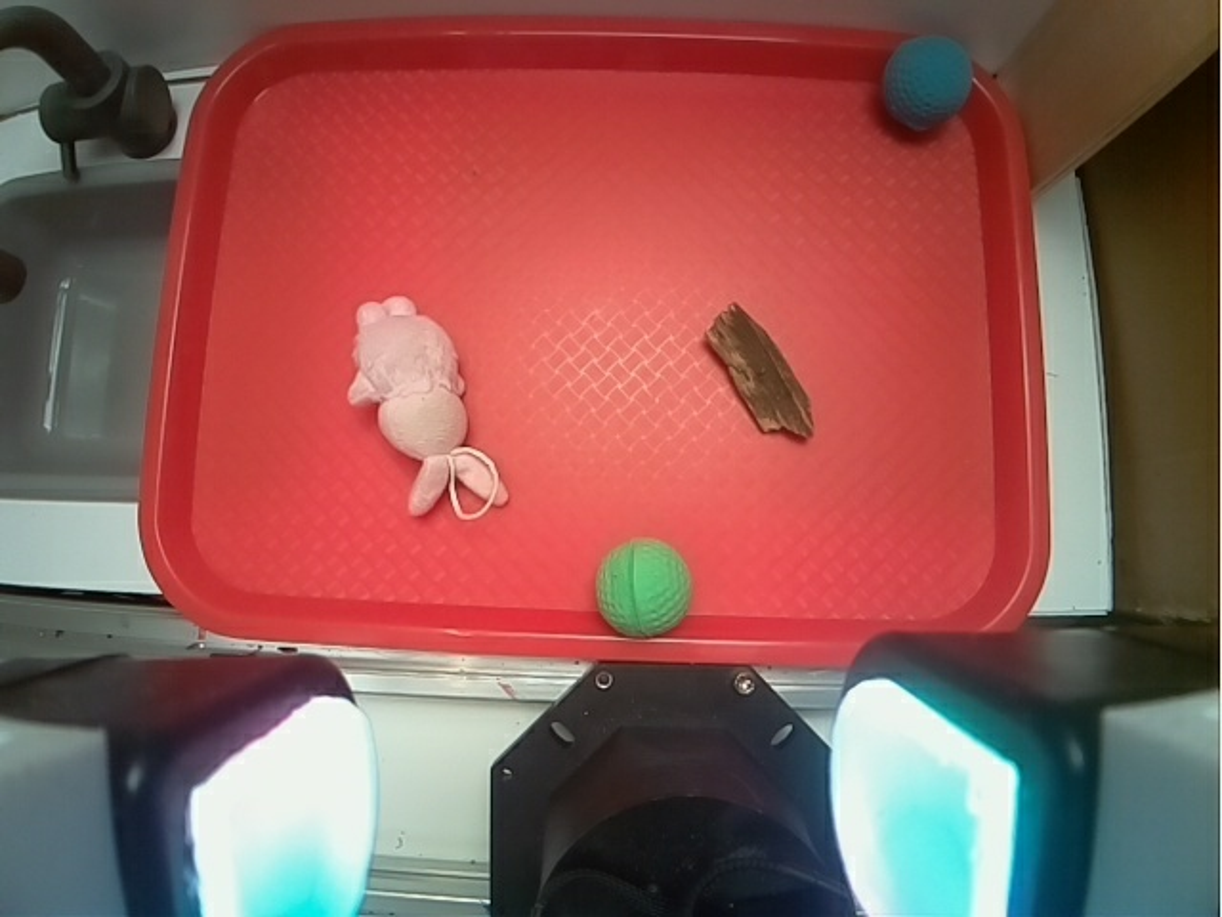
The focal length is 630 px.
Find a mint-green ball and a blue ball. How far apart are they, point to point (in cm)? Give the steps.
Mint-green ball: pixel (644, 585), depth ≈ 27.7 cm
Blue ball: pixel (928, 81), depth ≈ 29.8 cm
Difference across the image ≈ 28.6 cm
Depth difference = 29.8 − 27.7 = 2.1 cm
Straight-line distance = √(difference across the image² + depth difference²) = √(28.6² + 2.1²) = 28.7 cm
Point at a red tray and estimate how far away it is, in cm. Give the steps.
Location: (573, 211)
Opposite edges: (161, 326), (1041, 354)
Size in the image = √((1041 − 161)² + (354 − 326)²) = 880 px
Real size ≈ 44.8 cm
Distance = focal length × real size / size in the image = 630 × 44.8 / 880 = 32.1 cm
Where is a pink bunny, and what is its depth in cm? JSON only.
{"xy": [413, 392], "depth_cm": 29.7}
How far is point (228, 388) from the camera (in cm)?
32.2
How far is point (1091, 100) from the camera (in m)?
0.27
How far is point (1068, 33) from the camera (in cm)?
27.3
